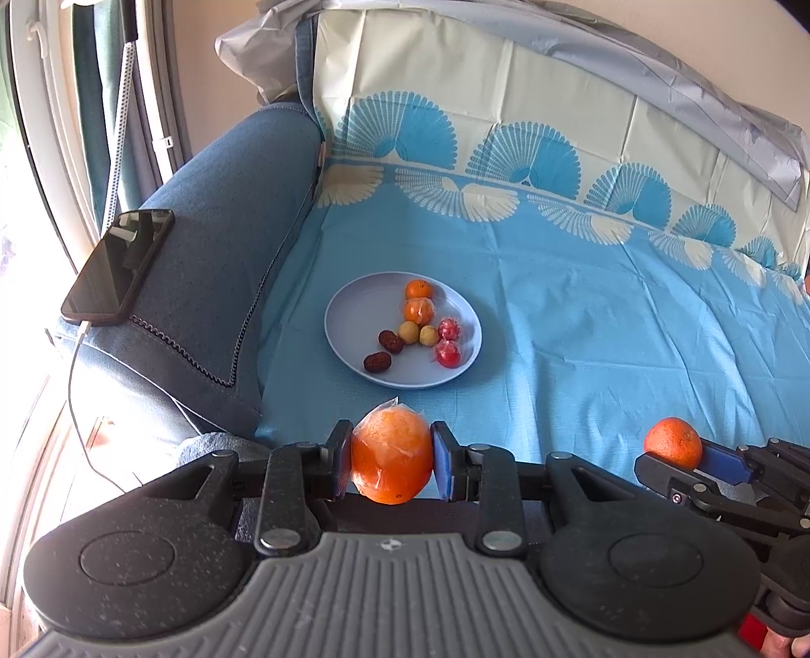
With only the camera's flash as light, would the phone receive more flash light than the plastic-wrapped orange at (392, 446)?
no
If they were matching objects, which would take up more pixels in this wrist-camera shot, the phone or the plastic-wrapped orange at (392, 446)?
the plastic-wrapped orange
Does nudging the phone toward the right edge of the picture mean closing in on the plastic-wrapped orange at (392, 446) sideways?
yes
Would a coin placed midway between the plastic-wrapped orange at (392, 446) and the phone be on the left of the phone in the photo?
no
